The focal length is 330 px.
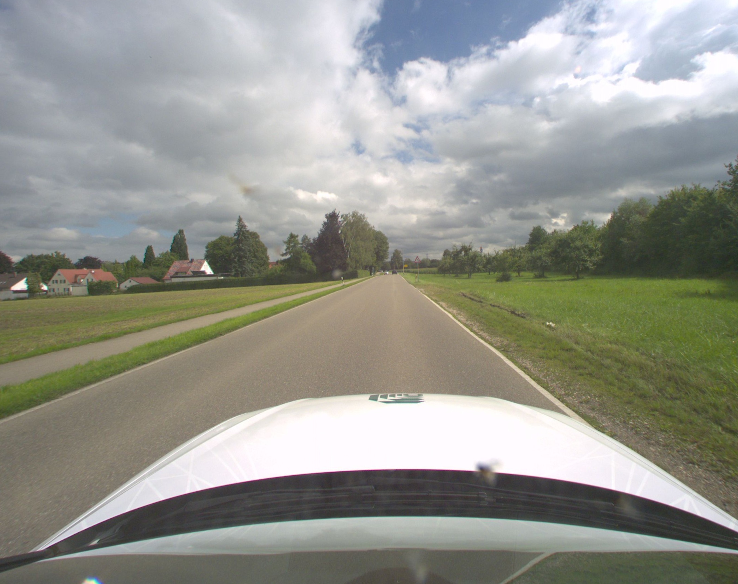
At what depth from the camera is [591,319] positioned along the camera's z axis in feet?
25.7

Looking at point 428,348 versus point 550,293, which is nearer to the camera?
point 428,348

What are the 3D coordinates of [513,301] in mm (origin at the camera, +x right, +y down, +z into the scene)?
(5601, 360, 12438)

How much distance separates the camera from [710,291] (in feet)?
54.8

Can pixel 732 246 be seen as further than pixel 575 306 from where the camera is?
Yes

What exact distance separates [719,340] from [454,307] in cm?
835

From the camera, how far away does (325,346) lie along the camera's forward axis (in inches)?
272

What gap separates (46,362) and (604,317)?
14.3m

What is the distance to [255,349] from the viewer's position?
6.99m

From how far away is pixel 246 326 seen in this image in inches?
412

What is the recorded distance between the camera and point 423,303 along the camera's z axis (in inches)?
582

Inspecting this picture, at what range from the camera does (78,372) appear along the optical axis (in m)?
6.86

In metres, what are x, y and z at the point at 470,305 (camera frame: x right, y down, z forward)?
(4.32, 0.54, 13.72)

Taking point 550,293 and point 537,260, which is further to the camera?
point 537,260

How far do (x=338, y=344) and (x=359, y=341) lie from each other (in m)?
0.50

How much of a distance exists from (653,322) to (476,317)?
4.45 m

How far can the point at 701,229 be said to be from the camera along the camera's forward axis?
30004 mm

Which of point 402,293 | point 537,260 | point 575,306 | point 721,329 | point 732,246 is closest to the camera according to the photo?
point 721,329

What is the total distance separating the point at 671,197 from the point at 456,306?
44.3 meters

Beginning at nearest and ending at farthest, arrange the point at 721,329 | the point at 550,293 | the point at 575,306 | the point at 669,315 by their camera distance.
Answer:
the point at 721,329, the point at 669,315, the point at 575,306, the point at 550,293

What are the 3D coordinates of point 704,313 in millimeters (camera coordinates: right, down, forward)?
(8555, 541, 7917)

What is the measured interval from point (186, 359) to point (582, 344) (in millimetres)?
7676

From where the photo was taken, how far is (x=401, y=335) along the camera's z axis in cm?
772
